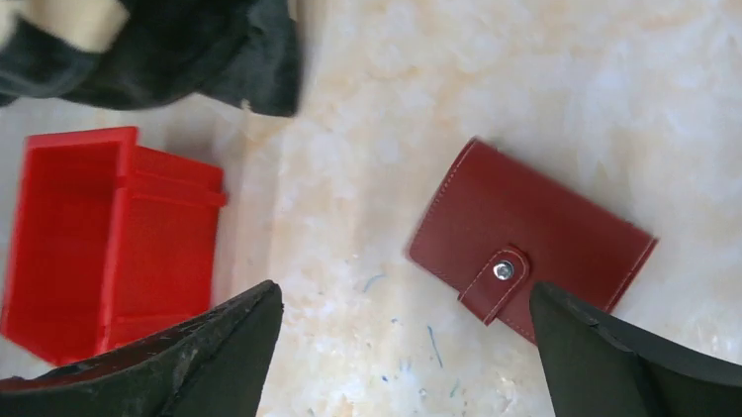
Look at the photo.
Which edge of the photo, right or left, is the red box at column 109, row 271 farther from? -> right
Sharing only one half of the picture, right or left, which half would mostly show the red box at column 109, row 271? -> left
